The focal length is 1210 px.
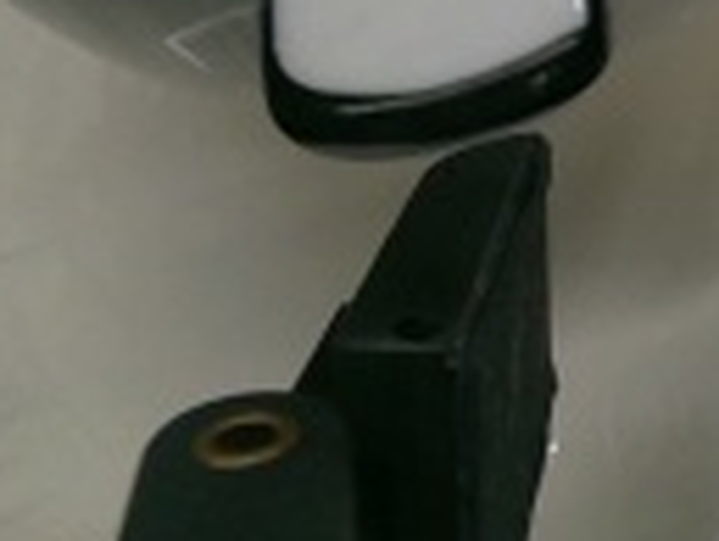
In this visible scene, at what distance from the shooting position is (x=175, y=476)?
6.6 centimetres

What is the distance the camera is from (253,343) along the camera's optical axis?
0.148m

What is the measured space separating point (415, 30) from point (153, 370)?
95mm

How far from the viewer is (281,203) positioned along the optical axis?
0.155m

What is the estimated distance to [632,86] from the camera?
147 millimetres

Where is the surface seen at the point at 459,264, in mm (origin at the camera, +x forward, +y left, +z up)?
(76, -6, 0)

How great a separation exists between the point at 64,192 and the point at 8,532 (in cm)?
4.4

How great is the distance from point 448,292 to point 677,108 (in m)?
0.082

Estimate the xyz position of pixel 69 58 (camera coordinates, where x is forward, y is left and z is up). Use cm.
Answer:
(17.2, 3.7, 2.8)

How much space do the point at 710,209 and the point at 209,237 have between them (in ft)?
0.199

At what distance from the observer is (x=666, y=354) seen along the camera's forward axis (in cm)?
13.4

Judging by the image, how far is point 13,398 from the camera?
150 millimetres

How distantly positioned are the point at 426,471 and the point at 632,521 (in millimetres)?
64

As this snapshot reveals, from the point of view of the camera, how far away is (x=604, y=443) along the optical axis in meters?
0.131

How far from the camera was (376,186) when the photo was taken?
15.2cm

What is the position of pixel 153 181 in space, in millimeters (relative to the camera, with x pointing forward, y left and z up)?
(161, 24, 11)

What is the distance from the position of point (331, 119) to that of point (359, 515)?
21 mm

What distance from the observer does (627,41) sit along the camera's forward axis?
111 mm
